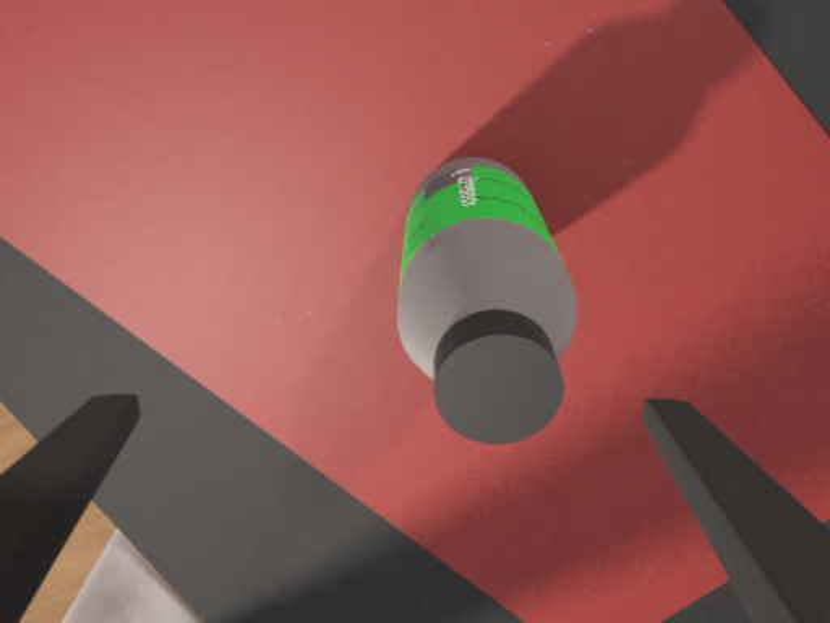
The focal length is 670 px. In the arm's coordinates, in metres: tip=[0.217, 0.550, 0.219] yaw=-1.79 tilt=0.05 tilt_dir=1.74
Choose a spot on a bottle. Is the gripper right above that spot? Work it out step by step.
Bottle: at (485, 302)
Where the gripper would land: (418, 142)
Error right in the picture: about 0.019 m
Error up in the picture: about -0.015 m
Picture right, in the arm's axes = (cos(yaw), sin(yaw)) = (cos(-1.79), sin(-1.79)) = (-0.217, -0.976)
Picture up, in the arm's axes = (-sin(yaw), cos(yaw)) = (0.976, -0.217)
Move = error right * picture right + error up * picture up = 0.019 * (-0.217, -0.976) + (-0.015) * (0.976, -0.217) = (-0.019, -0.015) m
Goal = tip + move = (0.217, 0.550) + (-0.019, -0.015) = (0.198, 0.535) m
Distance to move = sqrt((-0.019)^2 + (-0.015)^2) = 0.024 m
Lined up (within 0.02 m)? 0.024 >= 0.02, so no
